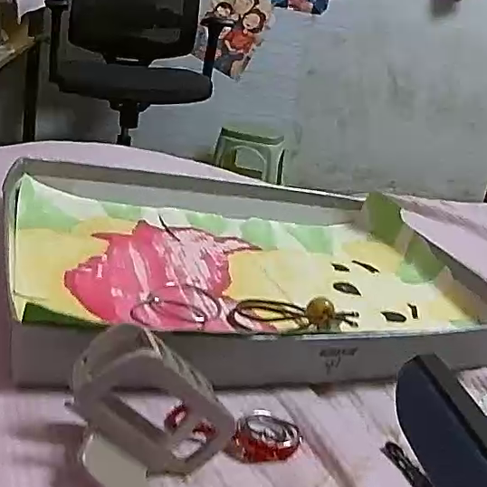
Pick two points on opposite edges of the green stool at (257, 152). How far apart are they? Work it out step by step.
True span ≈ 25.9 cm
Edge pixels: (218, 140), (284, 160)
Span in pixels = sqrt((284 - 218)^2 + (160 - 140)^2) = 69 px
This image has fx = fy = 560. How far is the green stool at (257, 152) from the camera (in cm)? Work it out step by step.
Depth = focal length * true span / span in pixels = 560 * 25.9 / 69 = 210.2 cm
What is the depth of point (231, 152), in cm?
210.3
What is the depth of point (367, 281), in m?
0.43
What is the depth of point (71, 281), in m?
0.34
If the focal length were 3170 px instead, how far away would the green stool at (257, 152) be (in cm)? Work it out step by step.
Depth = focal length * true span / span in pixels = 3170 * 25.9 / 69 = 1189.9 cm
